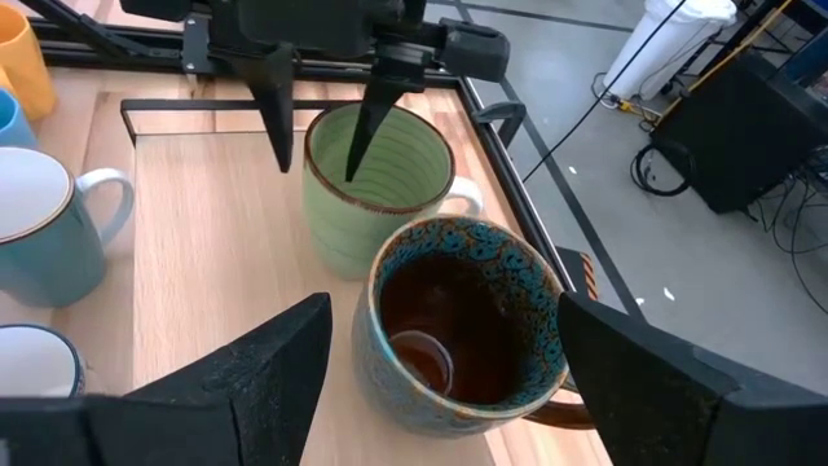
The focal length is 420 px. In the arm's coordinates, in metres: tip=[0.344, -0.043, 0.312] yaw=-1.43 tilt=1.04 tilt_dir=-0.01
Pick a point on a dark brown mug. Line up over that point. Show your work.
Dark brown mug: at (461, 322)
Where the gripper would land: (354, 451)
Gap right in the image ≈ 0.055 m
Gap up in the image ≈ 0.067 m
Image right, in the arm's axes = (cos(yaw), sin(yaw)) = (cos(-1.43), sin(-1.43)) = (0.140, -0.990)
Image up, in the arm's axes = (-sin(yaw), cos(yaw)) = (0.990, 0.140)
Move = gap right × image right + gap up × image up = 0.055 × (0.140, -0.990) + 0.067 × (0.990, 0.140) = (0.074, -0.045) m
Target = tip + move = (0.344, -0.043) + (0.074, -0.045) = (0.418, -0.088) m
Length of the move = √(0.074² + (-0.045)²) = 0.087 m
Lined up before moving (within 0.02 m)? 0.087 ≥ 0.02, so no
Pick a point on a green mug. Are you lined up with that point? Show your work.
Green mug: at (375, 188)
Where the gripper would land: (354, 451)
Gap right in the image ≈ -0.007 m, after correcting for the viewing angle (in raw pixels, the point is right of the landing spot)
Gap up in the image ≈ 0.158 m
Image right, in the arm's axes = (cos(yaw), sin(yaw)) = (cos(-1.43), sin(-1.43)) = (0.140, -0.990)
Image up, in the arm's axes = (-sin(yaw), cos(yaw)) = (0.990, 0.140)
Move = gap right × image right + gap up × image up = -0.007 × (0.140, -0.990) + 0.158 × (0.990, 0.140) = (0.155, 0.029) m
Target = tip + move = (0.344, -0.043) + (0.155, 0.029) = (0.499, -0.014) m
Length of the move = √(0.155² + 0.029²) = 0.158 m
Lined up (within 0.02 m)? 0.158 ≥ 0.02, so no
